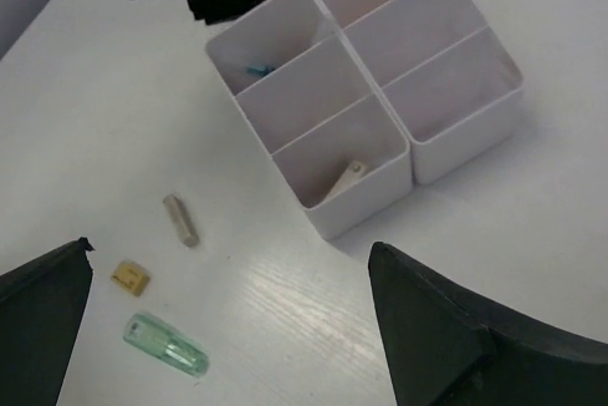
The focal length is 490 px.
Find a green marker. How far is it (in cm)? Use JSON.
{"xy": [165, 346], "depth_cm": 42.4}
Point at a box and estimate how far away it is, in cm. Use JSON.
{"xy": [461, 138], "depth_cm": 37.2}
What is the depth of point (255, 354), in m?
0.405
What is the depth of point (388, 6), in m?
0.370
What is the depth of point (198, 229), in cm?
47.6
